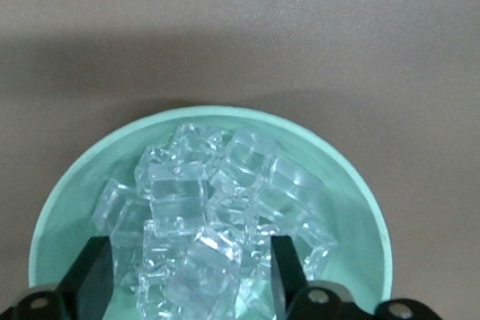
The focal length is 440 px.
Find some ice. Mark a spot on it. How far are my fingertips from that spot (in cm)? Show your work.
Where the fingertips would meet: at (190, 256), depth ≈ 16.4 cm
Ice: at (250, 152), depth ≈ 18.2 cm
Ahead = object depth - fingertip depth = 18.2 - 16.4 = 1.8 cm
Right of the fingertips ≈ 2.4 cm
Down from the fingertips ≈ -3.7 cm
Distance = √(ahead² + right² + down²) = √(1.8² + 2.4² + (-3.7)²) = 4.8 cm
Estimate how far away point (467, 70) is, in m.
0.20
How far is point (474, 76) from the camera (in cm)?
20.4
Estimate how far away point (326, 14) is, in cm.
19.7
